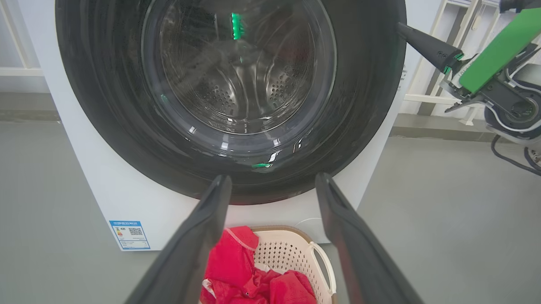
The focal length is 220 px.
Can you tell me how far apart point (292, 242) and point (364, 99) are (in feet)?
1.128

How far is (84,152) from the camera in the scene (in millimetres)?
386

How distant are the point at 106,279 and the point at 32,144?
0.711 m

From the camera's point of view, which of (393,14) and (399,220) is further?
(399,220)

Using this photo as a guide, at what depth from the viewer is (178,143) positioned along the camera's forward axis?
400 mm

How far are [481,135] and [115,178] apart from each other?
1826 millimetres

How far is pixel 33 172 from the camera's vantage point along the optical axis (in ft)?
2.215

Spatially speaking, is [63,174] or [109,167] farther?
[63,174]

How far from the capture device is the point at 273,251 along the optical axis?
19.83 inches

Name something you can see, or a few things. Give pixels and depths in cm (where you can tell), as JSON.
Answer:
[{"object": "cable", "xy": [508, 159]}, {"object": "basket", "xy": [291, 251], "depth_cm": 50.6}, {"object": "white washing machine", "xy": [100, 190], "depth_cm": 43.0}]

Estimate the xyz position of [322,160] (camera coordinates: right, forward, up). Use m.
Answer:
(0.104, 0.427, -0.018)

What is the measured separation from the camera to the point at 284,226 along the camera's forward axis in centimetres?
48.8

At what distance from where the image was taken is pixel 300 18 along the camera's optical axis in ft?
1.095

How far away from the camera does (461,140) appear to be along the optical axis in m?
1.326

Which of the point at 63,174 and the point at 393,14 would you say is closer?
the point at 393,14

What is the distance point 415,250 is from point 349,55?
2.169 feet

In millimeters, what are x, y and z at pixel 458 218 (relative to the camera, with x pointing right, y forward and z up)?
(764, 833, -270)

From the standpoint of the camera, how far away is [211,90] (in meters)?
0.395
